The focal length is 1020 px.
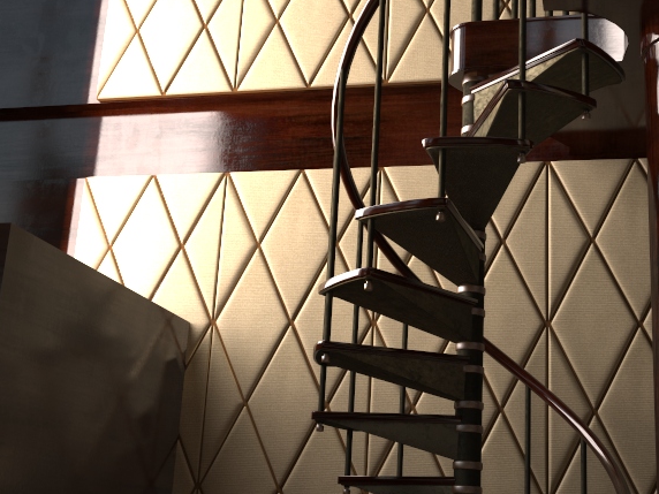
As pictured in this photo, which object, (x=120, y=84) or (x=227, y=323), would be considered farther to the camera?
(x=120, y=84)

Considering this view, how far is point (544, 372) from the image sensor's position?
3410 millimetres

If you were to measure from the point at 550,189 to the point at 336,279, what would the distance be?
1145mm

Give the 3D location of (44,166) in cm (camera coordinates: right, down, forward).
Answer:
(-118, -34, 426)

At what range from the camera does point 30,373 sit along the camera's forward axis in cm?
274

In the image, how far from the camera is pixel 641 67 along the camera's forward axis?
3.01 meters

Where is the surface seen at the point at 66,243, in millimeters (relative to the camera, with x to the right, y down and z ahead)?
(-1039, -14, 4049)

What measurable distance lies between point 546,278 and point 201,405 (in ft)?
4.29

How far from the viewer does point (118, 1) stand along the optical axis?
428 centimetres

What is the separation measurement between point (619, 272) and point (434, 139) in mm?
1106

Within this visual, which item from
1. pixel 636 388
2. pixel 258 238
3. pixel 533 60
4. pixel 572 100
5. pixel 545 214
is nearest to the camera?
pixel 572 100

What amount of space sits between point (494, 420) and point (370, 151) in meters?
1.14

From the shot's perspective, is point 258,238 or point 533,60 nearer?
point 533,60

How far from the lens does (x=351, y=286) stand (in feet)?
9.09

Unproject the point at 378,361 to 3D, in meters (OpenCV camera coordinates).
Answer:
(0.14, 0.32, 2.83)

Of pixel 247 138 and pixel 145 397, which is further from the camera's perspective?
pixel 247 138

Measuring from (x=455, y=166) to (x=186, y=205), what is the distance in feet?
4.84

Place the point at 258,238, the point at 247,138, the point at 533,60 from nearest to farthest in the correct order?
the point at 533,60 < the point at 258,238 < the point at 247,138

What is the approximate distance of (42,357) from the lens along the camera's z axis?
279 cm

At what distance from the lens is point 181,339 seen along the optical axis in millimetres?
3713

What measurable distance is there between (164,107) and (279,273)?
3.09ft

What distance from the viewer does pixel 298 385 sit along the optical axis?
11.8 ft

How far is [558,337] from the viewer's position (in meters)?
3.43
